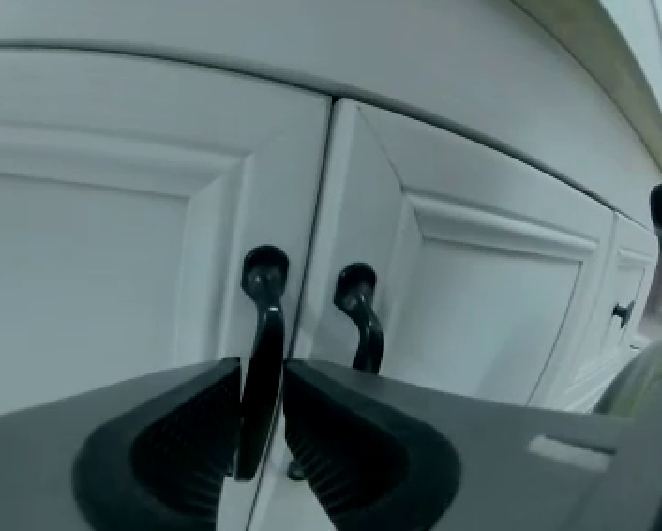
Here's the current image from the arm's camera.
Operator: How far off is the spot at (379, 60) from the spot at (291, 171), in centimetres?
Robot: The actual distance between the spot at (291, 171) and the spot at (379, 60) is close to 6.0 centimetres.
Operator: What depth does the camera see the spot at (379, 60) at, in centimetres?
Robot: From the lens, the spot at (379, 60) is about 9.9 centimetres away.
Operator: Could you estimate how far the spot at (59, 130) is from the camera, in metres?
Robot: The range from the camera to the spot at (59, 130) is 0.062 metres.
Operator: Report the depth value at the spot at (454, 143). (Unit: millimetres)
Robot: The camera is separated from the spot at (454, 143) by 124 millimetres.
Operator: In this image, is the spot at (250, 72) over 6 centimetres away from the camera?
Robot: yes
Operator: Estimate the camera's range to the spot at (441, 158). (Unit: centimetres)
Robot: Looking through the camera, the spot at (441, 158) is about 12.3 centimetres away.
